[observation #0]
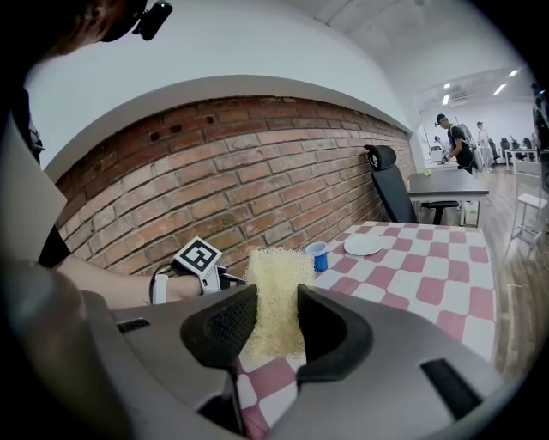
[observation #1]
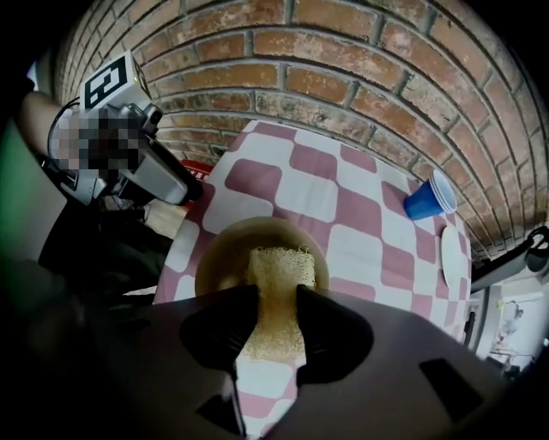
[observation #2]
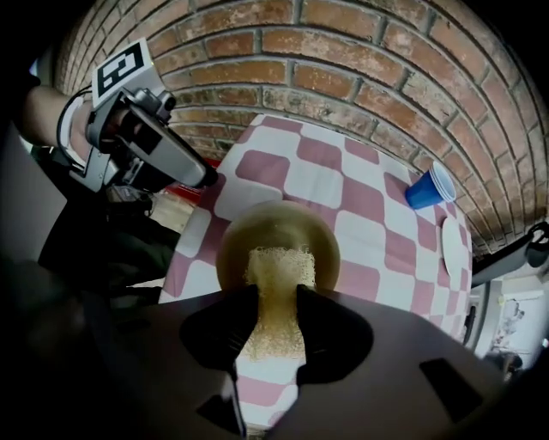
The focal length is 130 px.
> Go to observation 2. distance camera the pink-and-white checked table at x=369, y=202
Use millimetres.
around 194 millimetres
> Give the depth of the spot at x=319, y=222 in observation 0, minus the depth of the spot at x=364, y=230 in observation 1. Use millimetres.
389 millimetres
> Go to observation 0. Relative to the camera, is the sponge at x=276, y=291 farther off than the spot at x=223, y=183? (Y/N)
N
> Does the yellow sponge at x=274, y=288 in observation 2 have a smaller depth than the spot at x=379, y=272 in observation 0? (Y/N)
Y
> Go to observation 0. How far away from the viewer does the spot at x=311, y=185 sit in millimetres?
around 540 millimetres
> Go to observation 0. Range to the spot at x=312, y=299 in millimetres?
around 82 millimetres
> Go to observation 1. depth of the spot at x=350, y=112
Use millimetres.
around 177 millimetres
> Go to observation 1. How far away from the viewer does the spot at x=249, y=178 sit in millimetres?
around 198 millimetres
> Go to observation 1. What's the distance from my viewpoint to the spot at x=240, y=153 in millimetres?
around 215 millimetres
